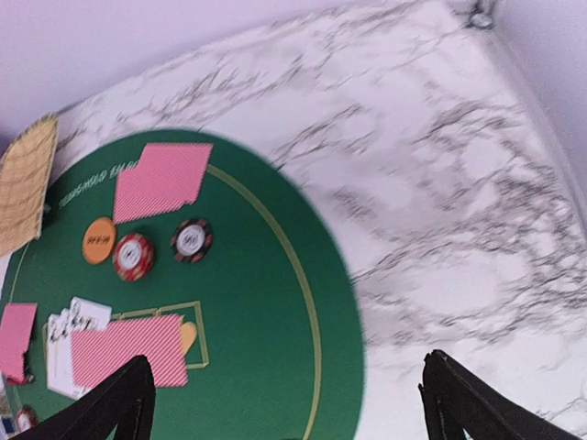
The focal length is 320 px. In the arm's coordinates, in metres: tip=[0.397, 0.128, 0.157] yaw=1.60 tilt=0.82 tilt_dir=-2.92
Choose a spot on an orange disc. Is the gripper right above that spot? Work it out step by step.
Orange disc: pixel (101, 234)
Spot straight below the gripper: (325, 348)
Error right in the image ≈ -0.233 m
Error up in the image ≈ 0.105 m
Image right, in the arm's axes = (cos(yaw), sin(yaw)) = (cos(1.60), sin(1.60)) = (-0.029, 1.000)
Image up, in the arm's axes = (-sin(yaw), cos(yaw)) = (-1.000, -0.029)
Move = error right × image right + error up × image up = -0.233 × (-0.029, 1.000) + 0.105 × (-1.000, -0.029) = (-0.098, -0.236) m
Target = tip + move = (0.397, 0.128) + (-0.098, -0.236) = (0.299, -0.108) m
Length of the move = √((-0.098)² + (-0.236)²) = 0.256 m
Lined up (within 0.02 m)? 0.256 ≥ 0.02, so no
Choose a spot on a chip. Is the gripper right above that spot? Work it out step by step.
Chip: pixel (193, 237)
Spot straight below the gripper: (325, 348)
Error right in the image ≈ -0.114 m
Error up in the image ≈ 0.095 m
Image right, in the arm's axes = (cos(yaw), sin(yaw)) = (cos(1.60), sin(1.60)) = (-0.029, 1.000)
Image up, in the arm's axes = (-sin(yaw), cos(yaw)) = (-1.000, -0.029)
Move = error right × image right + error up × image up = -0.114 × (-0.029, 1.000) + 0.095 × (-1.000, -0.029) = (-0.092, -0.117) m
Target = tip + move = (0.397, 0.128) + (-0.092, -0.117) = (0.305, 0.011) m
Length of the move = √((-0.092)² + (-0.117)²) = 0.149 m
Lined up (within 0.02 m)? 0.149 ≥ 0.02, so no
